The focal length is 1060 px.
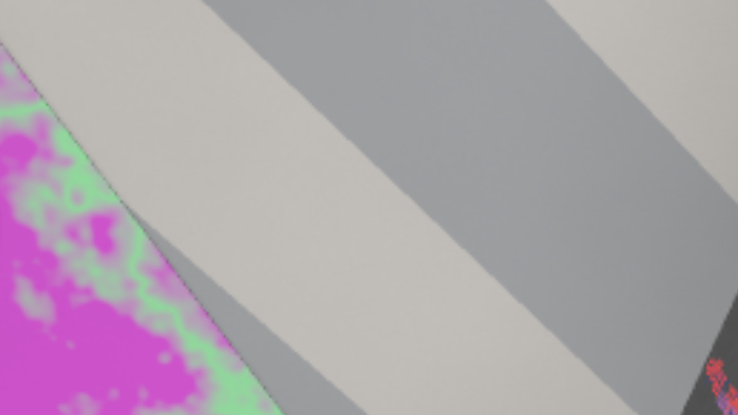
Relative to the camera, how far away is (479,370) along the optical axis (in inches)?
5.88

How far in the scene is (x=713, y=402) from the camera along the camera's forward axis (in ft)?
0.456

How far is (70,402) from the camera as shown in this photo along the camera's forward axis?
15.2 cm

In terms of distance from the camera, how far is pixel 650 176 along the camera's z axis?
0.465 feet

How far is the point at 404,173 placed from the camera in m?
0.143

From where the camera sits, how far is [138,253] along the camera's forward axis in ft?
0.482

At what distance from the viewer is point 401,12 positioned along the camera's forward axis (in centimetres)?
13.8
